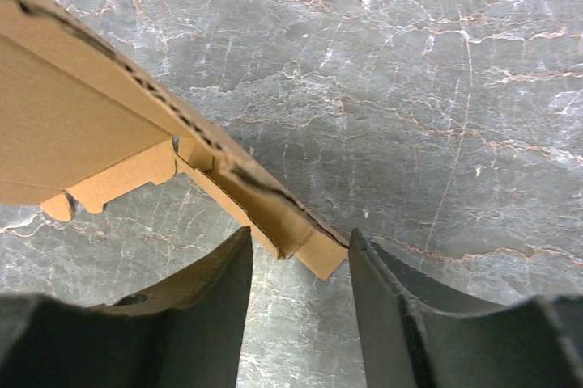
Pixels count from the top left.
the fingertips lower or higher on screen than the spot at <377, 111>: lower
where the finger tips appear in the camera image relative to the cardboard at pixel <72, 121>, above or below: below
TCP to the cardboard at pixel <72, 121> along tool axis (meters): 0.042
